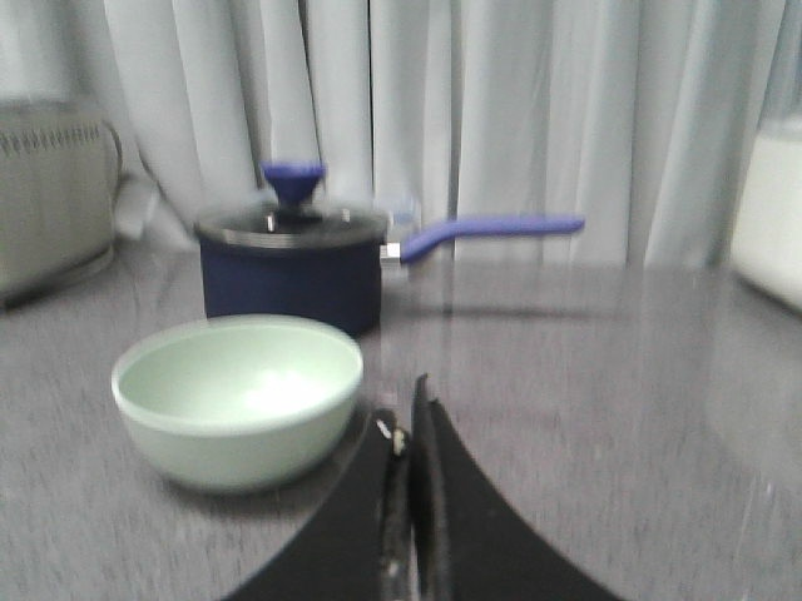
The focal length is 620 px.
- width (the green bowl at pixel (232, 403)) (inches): 4.6
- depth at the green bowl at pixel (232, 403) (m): 0.400
